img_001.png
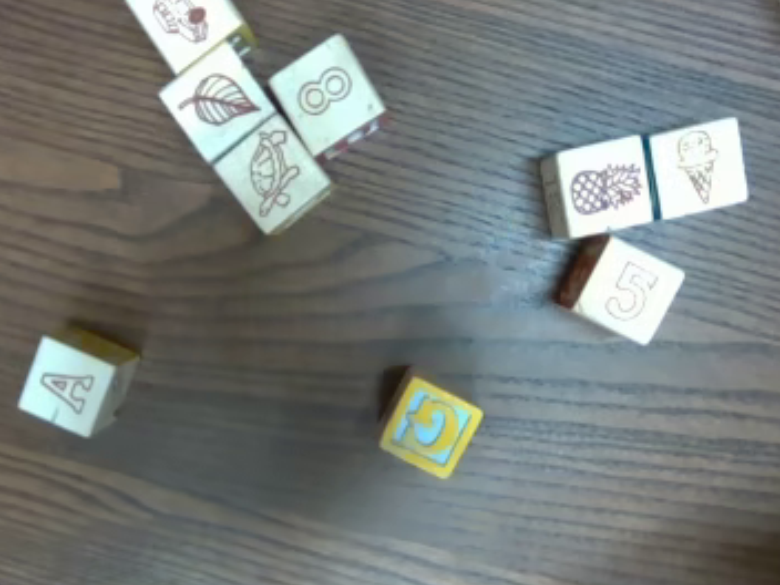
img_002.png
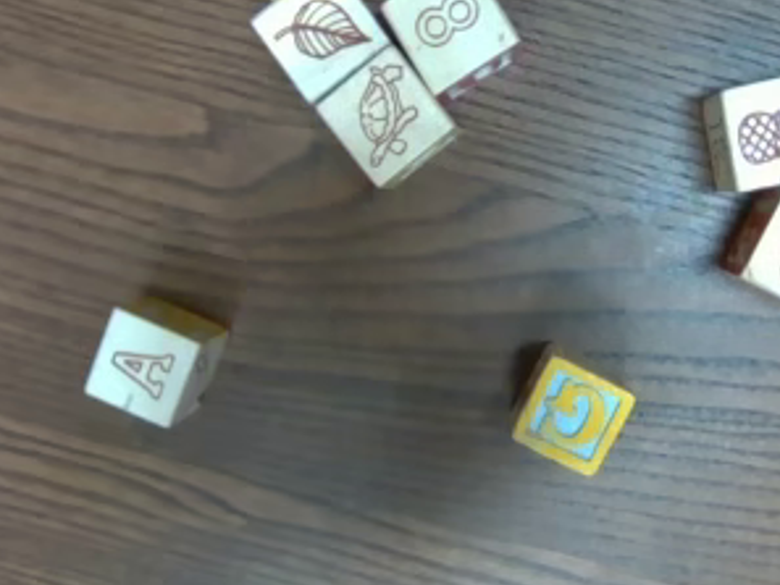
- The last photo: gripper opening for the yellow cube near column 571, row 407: 1.2 in
